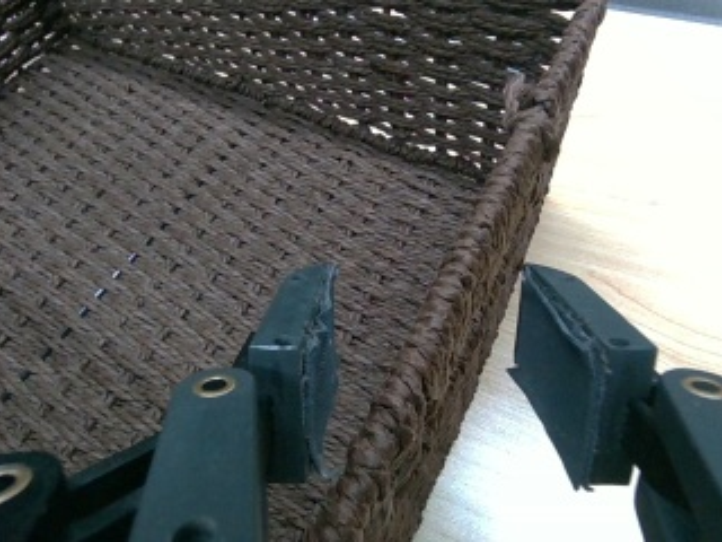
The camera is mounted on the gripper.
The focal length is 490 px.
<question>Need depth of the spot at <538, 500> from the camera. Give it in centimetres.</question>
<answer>Approximately 18.4 cm.</answer>
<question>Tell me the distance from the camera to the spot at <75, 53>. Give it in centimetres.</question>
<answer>Approximately 33.7 cm.</answer>
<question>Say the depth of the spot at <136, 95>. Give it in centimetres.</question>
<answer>Approximately 31.5 cm.</answer>
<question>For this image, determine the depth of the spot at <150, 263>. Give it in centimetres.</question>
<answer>Approximately 24.9 cm.</answer>
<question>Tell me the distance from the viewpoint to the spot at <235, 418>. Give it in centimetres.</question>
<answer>Approximately 6.3 cm.</answer>
